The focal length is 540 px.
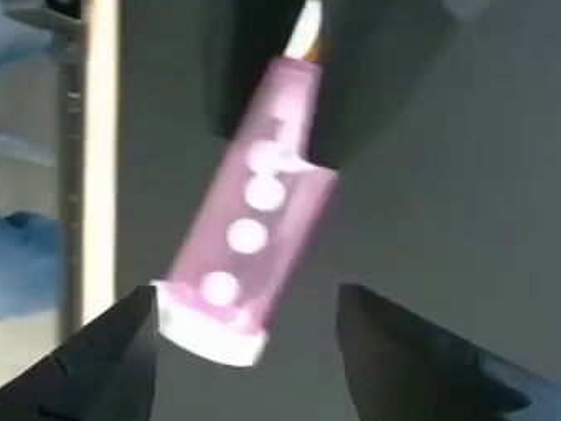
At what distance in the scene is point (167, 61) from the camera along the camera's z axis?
0.305 meters

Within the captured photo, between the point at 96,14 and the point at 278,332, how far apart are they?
214 millimetres

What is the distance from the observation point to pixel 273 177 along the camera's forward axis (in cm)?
11.0

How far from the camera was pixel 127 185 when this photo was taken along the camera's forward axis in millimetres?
315

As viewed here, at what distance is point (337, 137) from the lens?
10.1 cm

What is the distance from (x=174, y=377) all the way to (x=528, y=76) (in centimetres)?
25.4

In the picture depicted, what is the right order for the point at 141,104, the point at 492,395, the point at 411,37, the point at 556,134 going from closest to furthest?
the point at 492,395, the point at 411,37, the point at 556,134, the point at 141,104

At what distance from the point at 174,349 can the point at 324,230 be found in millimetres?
117

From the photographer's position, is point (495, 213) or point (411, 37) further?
point (495, 213)

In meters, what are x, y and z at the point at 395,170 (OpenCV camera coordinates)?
(0.059, -0.021, 0.294)

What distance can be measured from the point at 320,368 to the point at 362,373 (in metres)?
0.223

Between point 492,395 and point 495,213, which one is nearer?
point 492,395

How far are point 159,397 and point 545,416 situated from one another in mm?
298

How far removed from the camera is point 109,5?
305 mm

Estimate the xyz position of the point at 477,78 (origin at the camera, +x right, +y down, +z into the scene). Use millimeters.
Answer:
(97, -66, 284)

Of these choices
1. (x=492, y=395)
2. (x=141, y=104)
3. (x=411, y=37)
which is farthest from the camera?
(x=141, y=104)

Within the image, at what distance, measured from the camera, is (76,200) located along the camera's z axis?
32.1cm

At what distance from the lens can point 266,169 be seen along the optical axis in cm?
11.0

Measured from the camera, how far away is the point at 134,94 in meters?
0.309

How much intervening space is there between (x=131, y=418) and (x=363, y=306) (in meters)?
0.043

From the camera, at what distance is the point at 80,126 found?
0.316m

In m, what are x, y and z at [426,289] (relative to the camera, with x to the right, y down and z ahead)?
(0.077, 0.042, 0.298)

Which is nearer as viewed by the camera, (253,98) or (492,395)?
(492,395)
